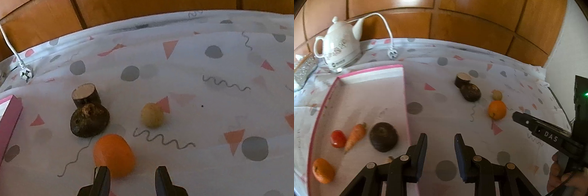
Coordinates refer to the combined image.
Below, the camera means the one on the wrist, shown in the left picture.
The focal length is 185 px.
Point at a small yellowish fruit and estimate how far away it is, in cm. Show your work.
Position in the image: (152, 115)
Endpoints: (152, 103), (152, 128)
Size in pixels = 128 − 103 = 25 px
True size ≈ 2.7 cm
Depth = focal length × true size / size in pixels = 185 × 2.7 / 25 = 20.0 cm
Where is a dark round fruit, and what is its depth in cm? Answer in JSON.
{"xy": [90, 123], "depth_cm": 19.8}
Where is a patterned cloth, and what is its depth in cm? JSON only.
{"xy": [271, 123], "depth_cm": 15.9}
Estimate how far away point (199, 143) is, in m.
0.170
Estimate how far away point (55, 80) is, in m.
0.301
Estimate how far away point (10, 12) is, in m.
0.353
